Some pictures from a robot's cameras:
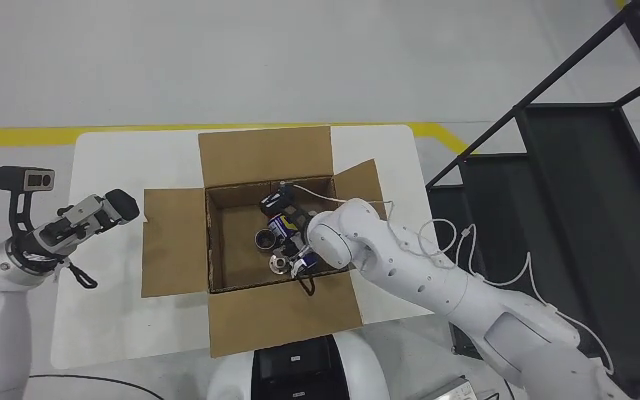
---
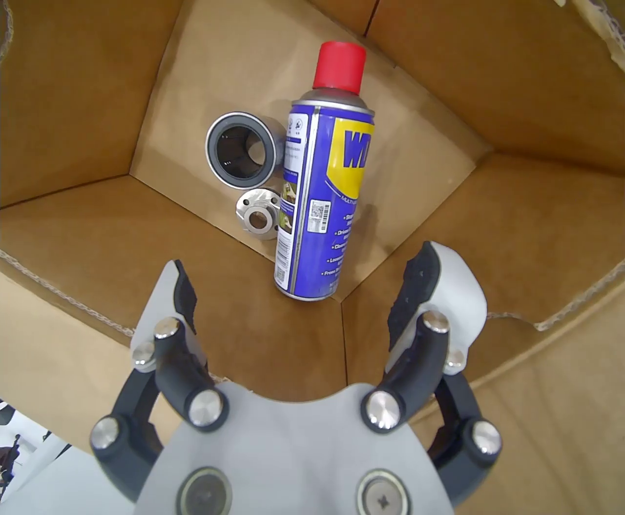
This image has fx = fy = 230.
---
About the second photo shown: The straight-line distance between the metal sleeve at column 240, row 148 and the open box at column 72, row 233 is 0.14 m.
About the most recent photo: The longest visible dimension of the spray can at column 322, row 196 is 0.20 m.
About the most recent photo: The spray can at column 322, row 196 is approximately 0.06 m in width.
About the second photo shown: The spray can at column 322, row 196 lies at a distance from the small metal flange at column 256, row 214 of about 0.09 m.
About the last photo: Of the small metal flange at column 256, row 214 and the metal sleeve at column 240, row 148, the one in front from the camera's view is the metal sleeve.
